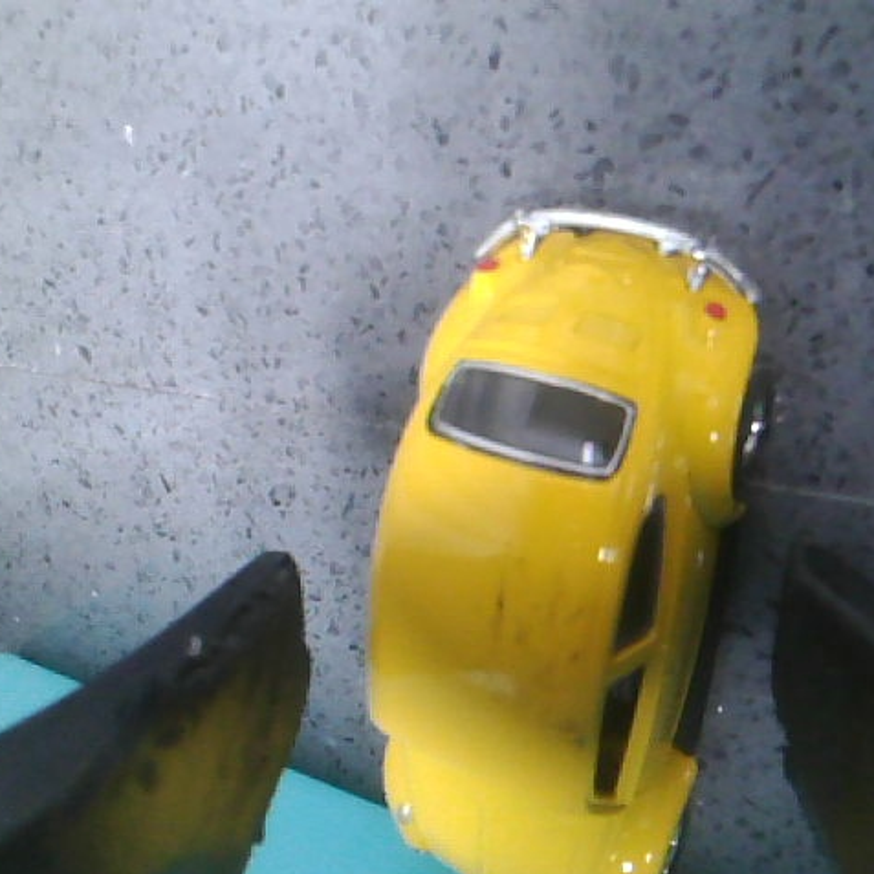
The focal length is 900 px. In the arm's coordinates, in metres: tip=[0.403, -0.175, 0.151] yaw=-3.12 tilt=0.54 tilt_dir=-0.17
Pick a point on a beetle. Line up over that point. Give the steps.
Beetle: pixel (530, 552)
Spot straight below the gripper: (527, 660)
Error right in the image ≈ 0.003 m
Error up in the image ≈ 0.018 m
Image right, in the arm's axes = (cos(yaw), sin(yaw)) = (cos(-3.12), sin(-3.12)) = (-1.000, -0.022)
Image up, in the arm's axes = (-sin(yaw), cos(yaw)) = (0.022, -1.000)
Move = error right × image right + error up × image up = 0.003 × (-1.000, -0.022) + 0.018 × (0.022, -1.000) = (-0.003, -0.018) m
Target = tip + move = (0.403, -0.175) + (-0.003, -0.018) = (0.400, -0.193) m
Distance to move = √((-0.003)² + (-0.018)²) = 0.018 m
Already lined up (within 0.02 m)? 0.018 < 0.02, so yes
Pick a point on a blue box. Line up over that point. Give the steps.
Blue box: pixel (319, 834)
Spot straight below the gripper: (527, 660)
Error right in the image ≈ -0.048 m
Error up in the image ≈ -0.058 m
Image right, in the arm's axes = (cos(yaw), sin(yaw)) = (cos(-3.12), sin(-3.12)) = (-1.000, -0.022)
Image up, in the arm's axes = (-sin(yaw), cos(yaw)) = (0.022, -1.000)
Move = error right × image right + error up × image up = -0.048 × (-1.000, -0.022) + (-0.058) × (0.022, -1.000) = (0.047, 0.059) m
Target = tip + move = (0.403, -0.175) + (0.047, 0.059) = (0.450, -0.116) m
Distance to move = √(0.047² + 0.059²) = 0.075 m
Already lined up (within 0.02 m)? 0.075 ≥ 0.02, so no
